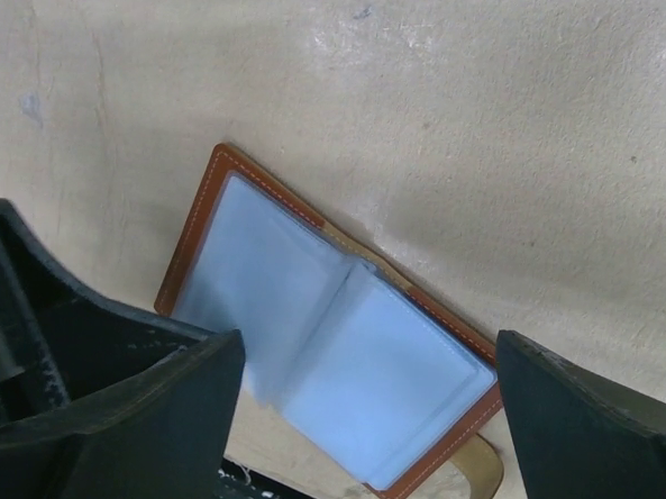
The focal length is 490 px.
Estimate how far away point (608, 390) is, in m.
0.10
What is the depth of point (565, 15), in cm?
14.6
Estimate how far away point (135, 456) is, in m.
0.08
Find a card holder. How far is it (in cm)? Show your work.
Location: (370, 365)
Edges: (186, 224), (469, 446)
Apparent size = sqrt((469 - 186)^2 + (446 - 224)^2) = 360 px
Physical size: about 16.0 cm
Distance = focal length * physical size / apparent size = 490 * 16.0 / 360 = 21.8 cm
